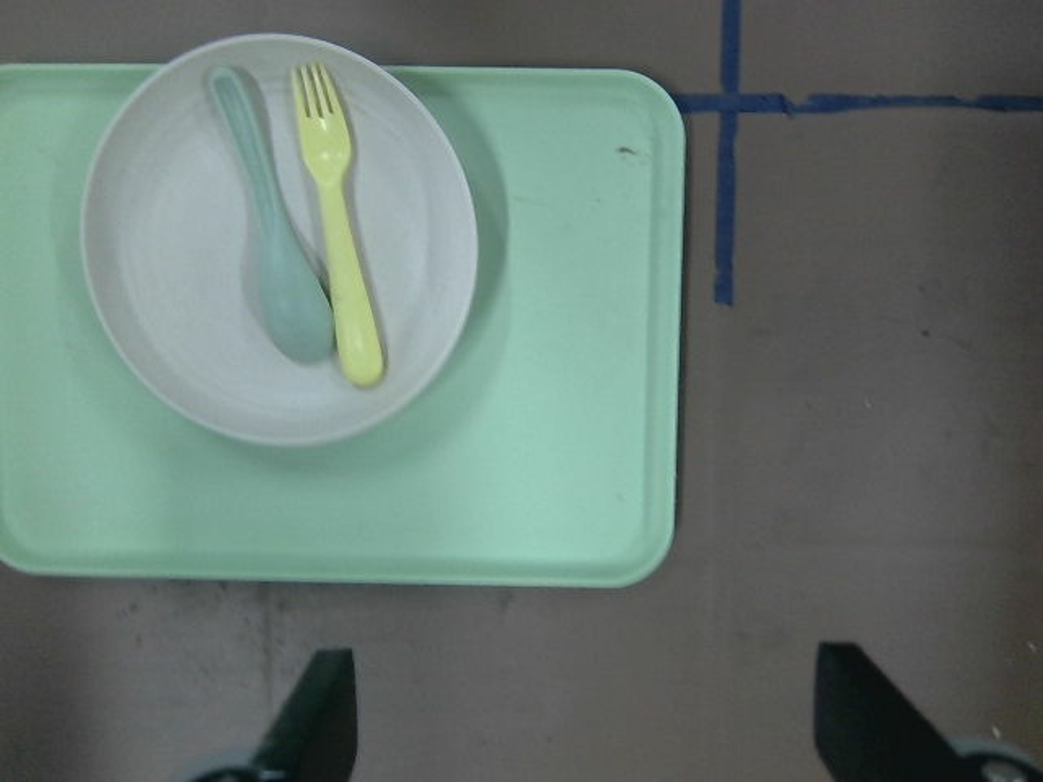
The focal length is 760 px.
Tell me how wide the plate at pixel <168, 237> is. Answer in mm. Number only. 195
